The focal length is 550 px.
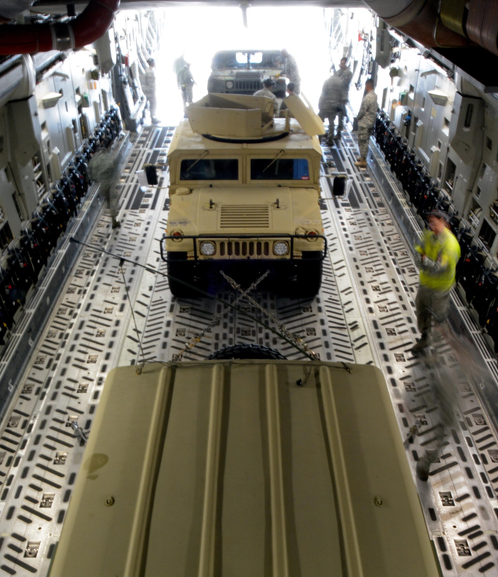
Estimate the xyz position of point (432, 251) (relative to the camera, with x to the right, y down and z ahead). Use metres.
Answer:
(1.69, -0.34, 5.12)

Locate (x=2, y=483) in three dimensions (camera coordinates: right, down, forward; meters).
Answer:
(-1.98, 1.57, 4.43)

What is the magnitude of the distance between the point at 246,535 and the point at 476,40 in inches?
115

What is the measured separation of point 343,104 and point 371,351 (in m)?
6.67

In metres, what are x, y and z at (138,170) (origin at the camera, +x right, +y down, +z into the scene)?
(-1.90, -2.03, 9.56)

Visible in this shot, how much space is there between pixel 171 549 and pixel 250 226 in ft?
13.4

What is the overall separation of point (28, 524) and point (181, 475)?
215 cm

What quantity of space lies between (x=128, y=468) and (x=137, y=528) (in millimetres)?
342

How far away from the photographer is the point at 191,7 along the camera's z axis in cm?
874

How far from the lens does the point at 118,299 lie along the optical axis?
21.7 ft

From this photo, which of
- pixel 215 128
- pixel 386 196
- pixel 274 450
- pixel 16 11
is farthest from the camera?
pixel 386 196

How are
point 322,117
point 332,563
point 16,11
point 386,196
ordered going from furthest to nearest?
point 322,117 > point 386,196 > point 16,11 > point 332,563

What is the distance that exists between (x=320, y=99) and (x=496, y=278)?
6407 mm

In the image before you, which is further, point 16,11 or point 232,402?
point 16,11

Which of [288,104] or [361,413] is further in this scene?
[288,104]

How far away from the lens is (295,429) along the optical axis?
2908 millimetres

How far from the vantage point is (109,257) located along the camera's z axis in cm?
749

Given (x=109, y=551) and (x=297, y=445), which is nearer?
(x=109, y=551)

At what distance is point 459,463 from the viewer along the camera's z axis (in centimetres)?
459

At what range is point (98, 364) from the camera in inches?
220

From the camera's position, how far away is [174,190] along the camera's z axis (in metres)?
6.60

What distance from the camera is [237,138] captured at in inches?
260

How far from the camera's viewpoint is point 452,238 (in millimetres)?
5018
